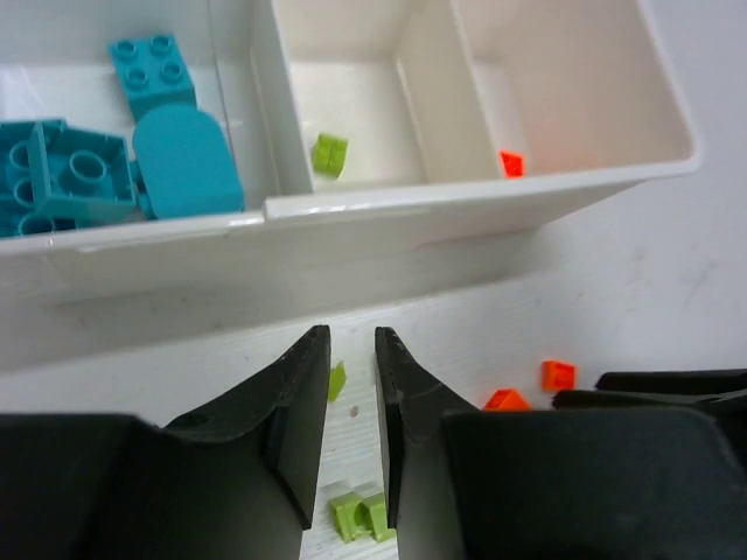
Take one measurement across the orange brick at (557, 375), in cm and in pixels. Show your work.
Actual size: about 1.9 cm
Opposite edges: (543, 375), (576, 377)
Apparent size = sqrt((576 - 543)^2 + (377 - 375)^2) = 33 px
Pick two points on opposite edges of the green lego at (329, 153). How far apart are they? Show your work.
Actual size: about 1.9 cm
Opposite edges: (325, 173), (334, 137)
Apparent size = sqrt((334 - 325)^2 + (173 - 137)^2) = 37 px
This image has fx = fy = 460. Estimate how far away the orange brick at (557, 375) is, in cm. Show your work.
Depth = focal length * actual size / apparent size = 460 * 1.9 / 33 = 26.5 cm
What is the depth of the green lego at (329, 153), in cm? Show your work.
Depth = focal length * actual size / apparent size = 460 * 1.9 / 37 = 23.6 cm
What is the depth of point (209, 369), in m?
0.21
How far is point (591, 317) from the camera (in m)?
0.28
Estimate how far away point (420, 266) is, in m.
0.26
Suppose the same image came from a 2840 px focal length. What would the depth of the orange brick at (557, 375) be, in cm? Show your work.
Depth = focal length * actual size / apparent size = 2840 * 1.9 / 33 = 163.5 cm
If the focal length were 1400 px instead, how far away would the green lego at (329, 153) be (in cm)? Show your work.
Depth = focal length * actual size / apparent size = 1400 * 1.9 / 37 = 71.9 cm
